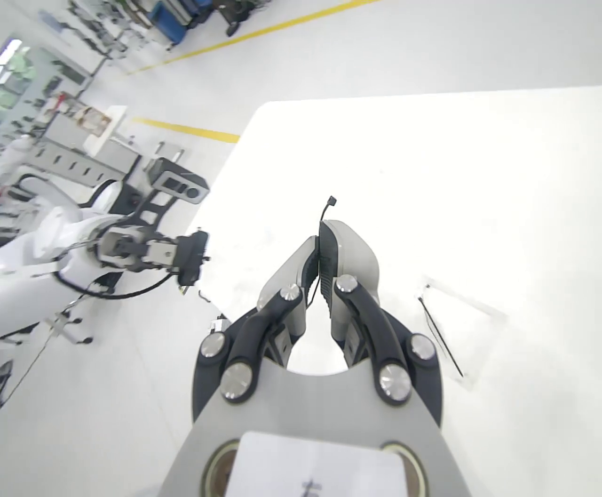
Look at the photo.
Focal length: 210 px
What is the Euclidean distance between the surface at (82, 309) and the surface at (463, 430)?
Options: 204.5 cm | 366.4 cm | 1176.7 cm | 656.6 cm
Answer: 366.4 cm
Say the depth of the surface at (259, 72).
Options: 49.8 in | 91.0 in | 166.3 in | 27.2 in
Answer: 91.0 in
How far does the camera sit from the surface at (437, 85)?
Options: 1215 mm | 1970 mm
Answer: 1215 mm
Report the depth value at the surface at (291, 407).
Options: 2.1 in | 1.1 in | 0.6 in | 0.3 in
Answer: 2.1 in
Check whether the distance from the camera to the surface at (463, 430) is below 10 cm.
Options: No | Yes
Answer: No
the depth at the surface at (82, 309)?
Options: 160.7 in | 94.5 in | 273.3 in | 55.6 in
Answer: 94.5 in
